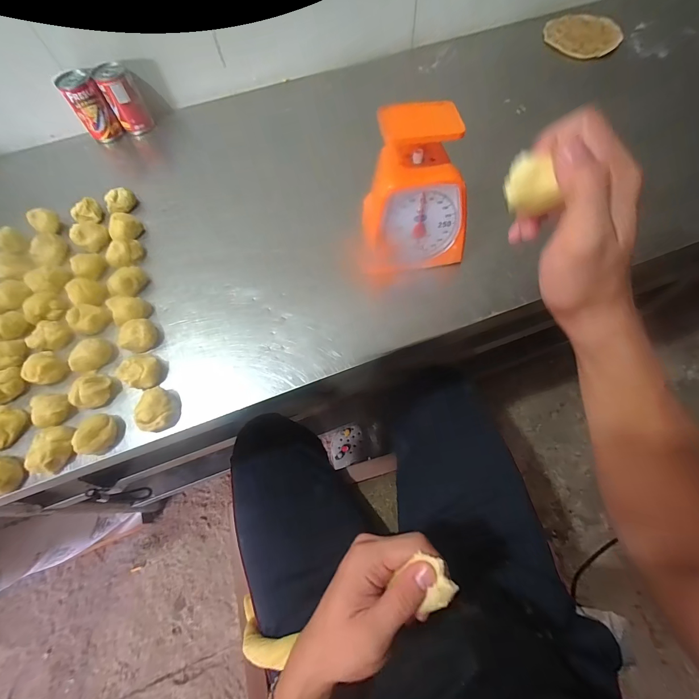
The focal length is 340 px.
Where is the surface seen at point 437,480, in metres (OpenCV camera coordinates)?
(0.140, 0.208, 0.535)

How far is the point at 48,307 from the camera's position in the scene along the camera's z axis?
1.445ft

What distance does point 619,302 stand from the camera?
8.86 inches

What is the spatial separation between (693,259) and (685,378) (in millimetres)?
421

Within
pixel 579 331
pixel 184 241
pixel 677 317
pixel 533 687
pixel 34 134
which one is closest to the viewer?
pixel 579 331

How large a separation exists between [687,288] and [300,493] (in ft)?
4.502

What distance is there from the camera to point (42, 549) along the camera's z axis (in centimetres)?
76.9

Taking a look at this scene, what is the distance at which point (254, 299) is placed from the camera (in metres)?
0.444

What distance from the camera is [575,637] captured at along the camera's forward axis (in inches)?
15.72

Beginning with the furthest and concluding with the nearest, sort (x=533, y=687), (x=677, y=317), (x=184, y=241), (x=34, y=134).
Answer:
(x=677, y=317)
(x=34, y=134)
(x=184, y=241)
(x=533, y=687)

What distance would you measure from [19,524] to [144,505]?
29.5 cm

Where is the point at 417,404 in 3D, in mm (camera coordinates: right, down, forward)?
(118, 95, 580)

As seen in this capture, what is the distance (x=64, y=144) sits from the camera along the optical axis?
1.983 feet

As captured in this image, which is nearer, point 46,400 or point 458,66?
point 46,400

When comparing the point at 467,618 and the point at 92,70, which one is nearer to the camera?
the point at 467,618

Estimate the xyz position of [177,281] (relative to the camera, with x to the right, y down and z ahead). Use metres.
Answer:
(-0.235, -0.094, 0.461)

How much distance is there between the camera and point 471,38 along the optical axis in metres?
0.602

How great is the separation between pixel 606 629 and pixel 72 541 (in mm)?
1117

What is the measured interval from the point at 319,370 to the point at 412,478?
0.918 ft

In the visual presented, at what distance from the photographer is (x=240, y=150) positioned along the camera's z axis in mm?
581

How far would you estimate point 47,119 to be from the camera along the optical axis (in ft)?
1.892

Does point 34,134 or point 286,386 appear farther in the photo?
point 34,134

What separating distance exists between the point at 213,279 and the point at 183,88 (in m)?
0.406
